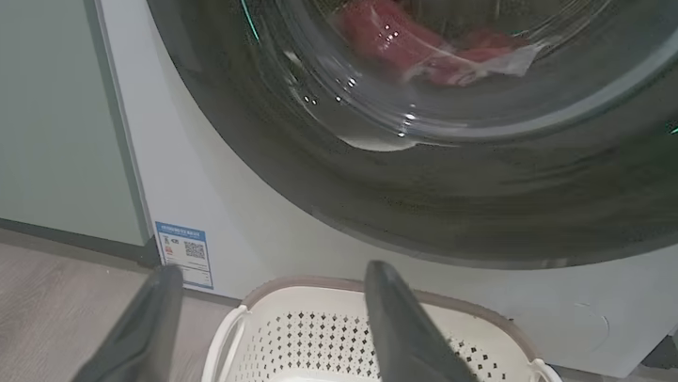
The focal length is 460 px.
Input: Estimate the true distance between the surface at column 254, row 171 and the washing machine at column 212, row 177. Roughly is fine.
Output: 0.08 meters
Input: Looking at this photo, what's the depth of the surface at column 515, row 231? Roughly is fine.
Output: 0.42 meters or so.
